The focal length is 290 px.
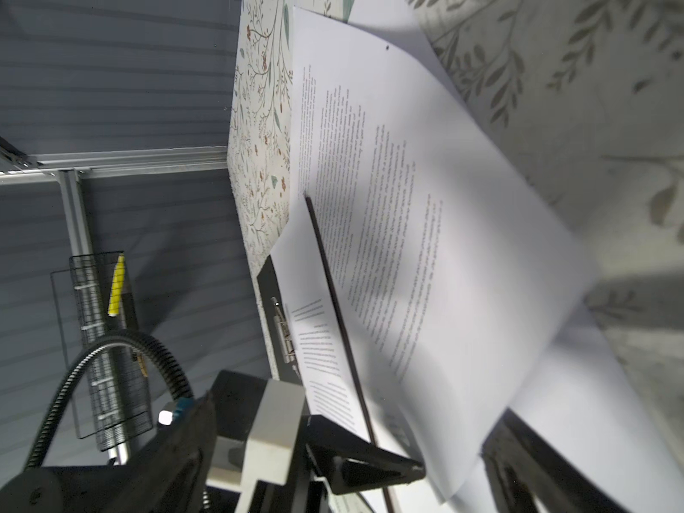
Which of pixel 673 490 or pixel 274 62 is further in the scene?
pixel 274 62

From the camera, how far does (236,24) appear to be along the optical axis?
47.0cm

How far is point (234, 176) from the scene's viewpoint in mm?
736

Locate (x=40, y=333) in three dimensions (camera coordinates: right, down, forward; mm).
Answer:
(-687, 164, 677)

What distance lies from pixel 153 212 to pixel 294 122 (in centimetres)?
68.7

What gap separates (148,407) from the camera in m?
0.74

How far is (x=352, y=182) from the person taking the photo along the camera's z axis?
20.6 centimetres

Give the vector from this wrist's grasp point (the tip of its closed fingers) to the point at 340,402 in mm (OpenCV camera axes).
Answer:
(-2, 102, 227)

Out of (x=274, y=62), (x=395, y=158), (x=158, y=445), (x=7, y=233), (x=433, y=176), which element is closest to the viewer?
(x=158, y=445)

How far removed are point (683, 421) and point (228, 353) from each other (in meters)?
0.89

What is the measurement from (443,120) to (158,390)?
89.4cm

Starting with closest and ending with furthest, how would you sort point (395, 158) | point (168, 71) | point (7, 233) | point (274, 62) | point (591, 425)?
point (591, 425) → point (395, 158) → point (274, 62) → point (168, 71) → point (7, 233)

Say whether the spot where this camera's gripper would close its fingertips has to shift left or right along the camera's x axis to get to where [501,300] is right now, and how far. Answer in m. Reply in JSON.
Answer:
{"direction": "right", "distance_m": 0.064}

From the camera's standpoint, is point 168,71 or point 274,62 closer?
point 274,62

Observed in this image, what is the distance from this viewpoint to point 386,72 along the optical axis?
15.1 cm

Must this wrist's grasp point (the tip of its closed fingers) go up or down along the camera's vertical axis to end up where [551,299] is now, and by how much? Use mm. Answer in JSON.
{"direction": "up", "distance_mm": 34}

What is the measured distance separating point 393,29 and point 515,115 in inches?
3.26

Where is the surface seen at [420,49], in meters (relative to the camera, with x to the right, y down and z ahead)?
(0.036, -0.088, 0.128)

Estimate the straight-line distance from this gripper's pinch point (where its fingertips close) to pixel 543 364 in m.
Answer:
0.07

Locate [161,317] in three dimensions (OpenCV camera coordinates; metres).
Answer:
(-0.475, 0.151, 0.777)

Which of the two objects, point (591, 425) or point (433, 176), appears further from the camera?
point (433, 176)

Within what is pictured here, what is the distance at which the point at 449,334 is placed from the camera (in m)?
0.15

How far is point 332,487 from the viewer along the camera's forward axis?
21.7cm

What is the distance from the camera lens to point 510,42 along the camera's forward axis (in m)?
0.09

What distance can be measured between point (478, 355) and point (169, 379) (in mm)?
163

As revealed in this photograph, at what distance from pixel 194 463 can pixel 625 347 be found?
12.7 cm

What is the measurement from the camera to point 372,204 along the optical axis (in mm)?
189
